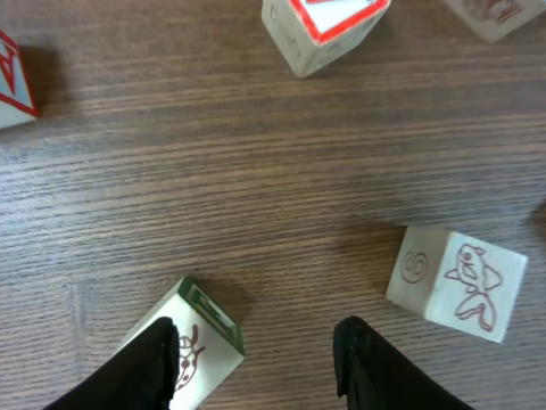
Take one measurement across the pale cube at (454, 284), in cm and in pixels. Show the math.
Physical span ≈ 2.9 cm
Edges: (442, 323), (470, 237)
Span in the image = √((470 − 442)² + (323 − 237)²) = 90 px
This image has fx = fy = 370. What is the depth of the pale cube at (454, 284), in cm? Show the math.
Distance from the camera = focal length × physical span / span in the image = 370 × 2.9 / 90 = 11.9 cm
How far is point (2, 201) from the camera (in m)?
0.137
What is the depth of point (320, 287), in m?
0.146
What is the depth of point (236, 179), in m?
0.144
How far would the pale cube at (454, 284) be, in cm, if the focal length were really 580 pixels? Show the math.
Distance from the camera = focal length × physical span / span in the image = 580 × 2.9 / 90 = 18.7 cm
